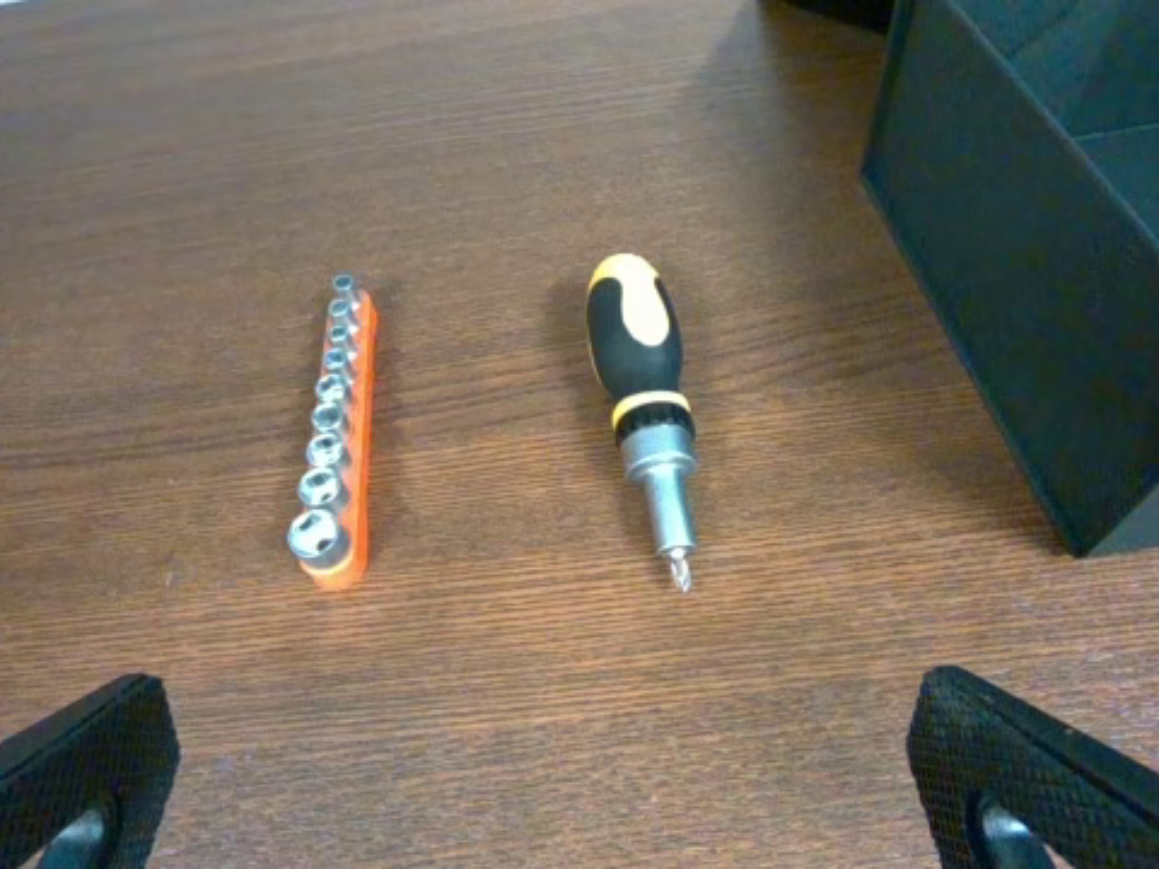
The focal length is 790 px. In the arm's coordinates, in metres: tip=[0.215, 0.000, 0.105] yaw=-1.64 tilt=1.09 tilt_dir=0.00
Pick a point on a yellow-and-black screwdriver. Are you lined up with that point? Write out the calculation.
Yellow-and-black screwdriver: at (633, 329)
Going straight down, the gripper lands at: (600, 860)
Error right in the image ≈ 0.016 m
Error up in the image ≈ 0.146 m
Image right, in the arm's axes = (cos(yaw), sin(yaw)) = (cos(-1.64), sin(-1.64)) = (-0.069, -0.998)
Image up, in the arm's axes = (-sin(yaw), cos(yaw)) = (0.998, -0.069)
Move = error right × image right + error up × image up = 0.016 × (-0.069, -0.998) + 0.146 × (0.998, -0.069) = (0.145, -0.026) m
Goal = tip + move = (0.215, 0.000) + (0.145, -0.026) = (0.360, -0.026) m
Length of the move = √(0.145² + (-0.026)²) = 0.147 m
Lined up (within 0.02 m)? 0.147 ≥ 0.02, so no
